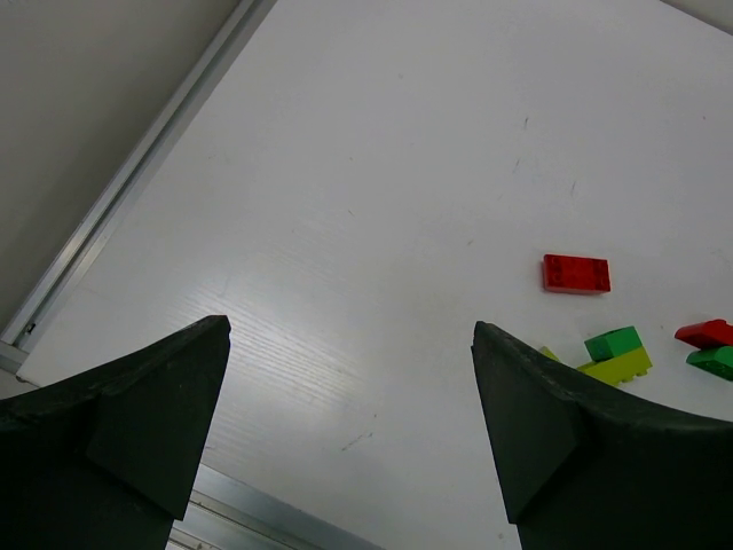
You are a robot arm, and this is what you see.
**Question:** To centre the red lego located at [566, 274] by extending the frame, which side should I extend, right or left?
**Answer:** right

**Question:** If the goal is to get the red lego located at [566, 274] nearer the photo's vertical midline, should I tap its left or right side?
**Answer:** right

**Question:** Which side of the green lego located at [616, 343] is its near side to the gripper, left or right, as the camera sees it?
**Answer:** left

